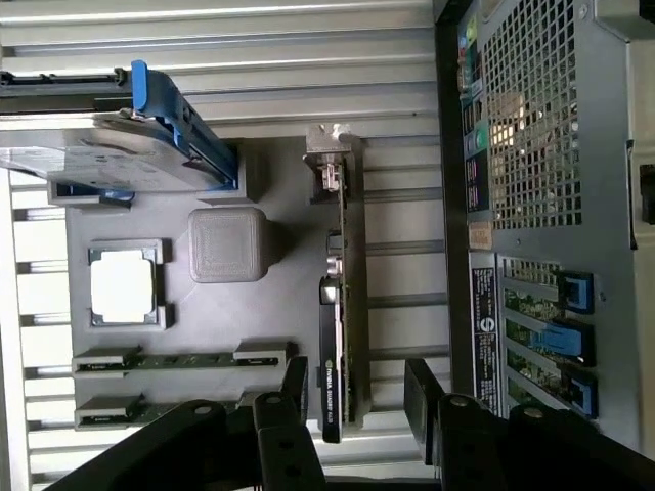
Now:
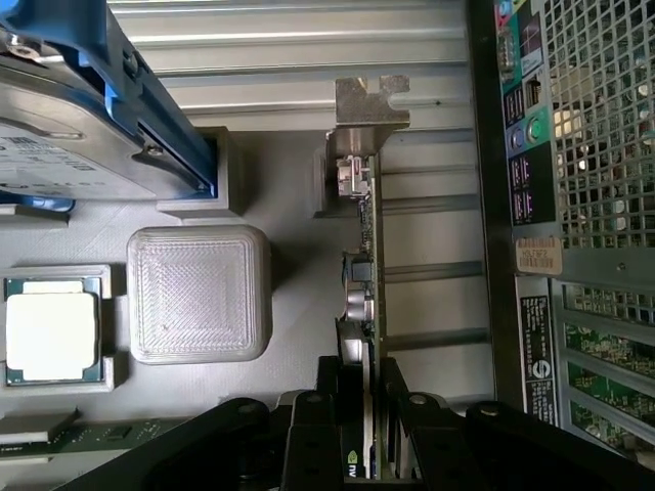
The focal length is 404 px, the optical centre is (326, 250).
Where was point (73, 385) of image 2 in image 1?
[137, 326]
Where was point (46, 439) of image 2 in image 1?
[121, 361]
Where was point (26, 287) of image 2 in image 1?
[103, 255]
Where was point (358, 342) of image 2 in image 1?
[333, 289]
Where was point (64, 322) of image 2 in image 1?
[130, 279]
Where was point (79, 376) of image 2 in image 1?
[141, 320]
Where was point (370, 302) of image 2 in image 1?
[339, 262]
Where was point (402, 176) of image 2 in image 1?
[384, 172]
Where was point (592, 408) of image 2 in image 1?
[525, 356]
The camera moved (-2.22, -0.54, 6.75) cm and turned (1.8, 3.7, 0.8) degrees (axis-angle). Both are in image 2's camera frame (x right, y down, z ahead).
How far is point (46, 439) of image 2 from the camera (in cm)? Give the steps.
Same point in image 1: (121, 361)
Lens distortion: small
Without the rotation = (121, 361) rotated by (-1.8, -3.7, -0.8) degrees = (87, 382)
Shift in y = 382 - 439 = -57 px
Pixels from centre = 382 - 250 = 132 px
Depth = (focal length * move down - pixels from centre * move ahead) / shift = (404 * (-0.54) - 132 * 6.75) / (-57) = (-218.16 - 891) / (-57) = -1109.16 / (-57) = 19.5 cm
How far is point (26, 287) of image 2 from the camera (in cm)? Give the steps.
Same point in image 1: (103, 255)
Lens distortion: small
Without the rotation = (103, 255) rotated by (-1.8, -3.7, -0.8) degrees = (68, 272)
Shift in x = 68 - 26 = 42 px
Pixels from centre = 68 - 326 = -258 px
Depth = (focal length * move right - pixels from centre * move ahead) / shift = (404 * (-2.22) - (-258) * 6.75) / 42 = (-896.88 - (-1741.5)) / 42 = 844.62 / 42 = 20.1 cm
